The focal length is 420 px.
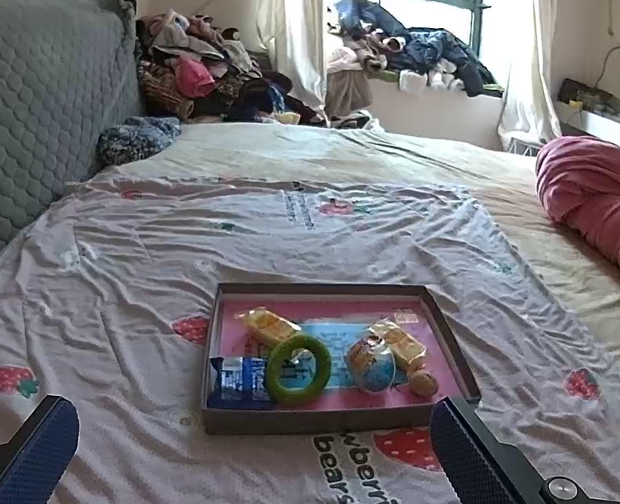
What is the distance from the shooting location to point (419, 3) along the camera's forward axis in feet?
9.90

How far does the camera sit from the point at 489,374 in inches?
19.28

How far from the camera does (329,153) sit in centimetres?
135.3

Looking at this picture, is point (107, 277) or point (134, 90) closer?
point (107, 277)

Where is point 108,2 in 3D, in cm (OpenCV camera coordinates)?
(-82.5, -110.2, 144.7)

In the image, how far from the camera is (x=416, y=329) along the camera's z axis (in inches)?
22.07

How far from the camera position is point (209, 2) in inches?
89.02

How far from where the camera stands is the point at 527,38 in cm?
239.3

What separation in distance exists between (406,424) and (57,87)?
1135mm

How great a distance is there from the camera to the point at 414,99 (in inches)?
109.23

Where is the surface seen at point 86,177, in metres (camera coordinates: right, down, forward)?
(-0.643, -0.229, 1.100)

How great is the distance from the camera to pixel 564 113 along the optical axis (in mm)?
2579

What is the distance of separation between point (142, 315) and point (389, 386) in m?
0.33

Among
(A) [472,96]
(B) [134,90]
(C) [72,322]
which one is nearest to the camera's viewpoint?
(C) [72,322]

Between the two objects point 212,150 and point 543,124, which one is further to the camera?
point 543,124

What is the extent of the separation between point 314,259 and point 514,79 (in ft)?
9.30

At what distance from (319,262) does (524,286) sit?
1.208 ft

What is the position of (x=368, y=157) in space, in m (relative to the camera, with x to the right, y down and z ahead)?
(0.191, -0.303, 1.340)

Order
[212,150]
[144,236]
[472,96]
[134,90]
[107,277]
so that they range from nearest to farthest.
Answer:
[107,277], [144,236], [212,150], [134,90], [472,96]

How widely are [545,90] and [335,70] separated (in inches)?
57.47

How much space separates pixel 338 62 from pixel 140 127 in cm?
161.7

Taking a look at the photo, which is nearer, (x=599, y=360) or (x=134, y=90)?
(x=599, y=360)

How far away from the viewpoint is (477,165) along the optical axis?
4.695ft
